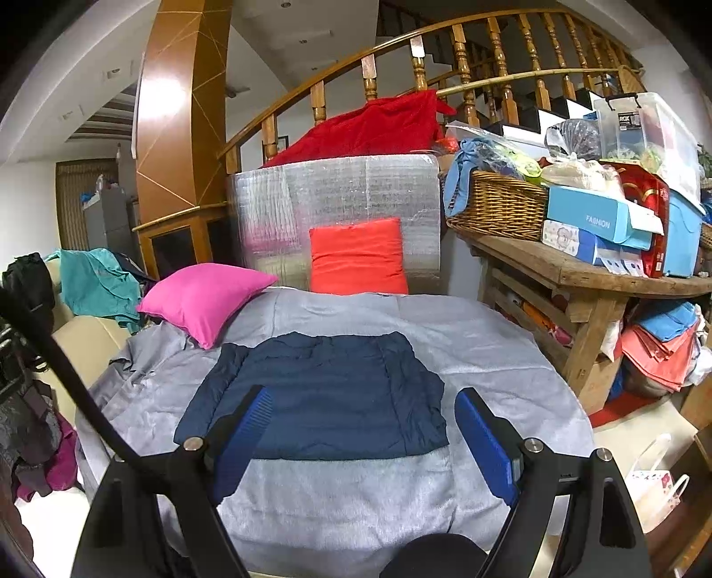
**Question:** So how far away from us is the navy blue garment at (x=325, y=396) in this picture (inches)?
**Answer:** 18.5 in.

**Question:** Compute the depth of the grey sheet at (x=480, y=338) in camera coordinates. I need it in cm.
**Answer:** 70.9 cm.

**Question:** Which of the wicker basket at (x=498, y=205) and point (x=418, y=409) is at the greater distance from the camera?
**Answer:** The wicker basket at (x=498, y=205).

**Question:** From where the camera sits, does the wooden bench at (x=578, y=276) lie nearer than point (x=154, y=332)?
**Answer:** Yes.

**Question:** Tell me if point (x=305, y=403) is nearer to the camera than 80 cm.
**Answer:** Yes.

